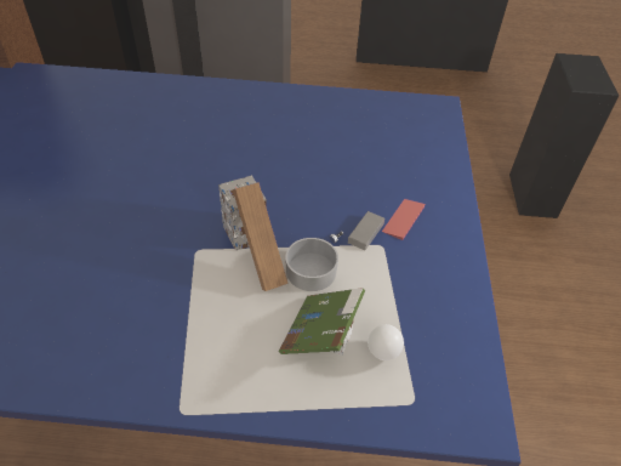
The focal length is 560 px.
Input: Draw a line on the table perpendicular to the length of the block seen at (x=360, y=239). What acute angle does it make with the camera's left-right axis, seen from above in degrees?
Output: 28
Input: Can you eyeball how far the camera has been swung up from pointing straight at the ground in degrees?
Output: 43
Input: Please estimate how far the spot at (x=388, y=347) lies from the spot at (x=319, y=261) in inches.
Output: 10.9
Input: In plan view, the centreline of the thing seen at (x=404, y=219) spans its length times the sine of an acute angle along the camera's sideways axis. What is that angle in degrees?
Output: 28
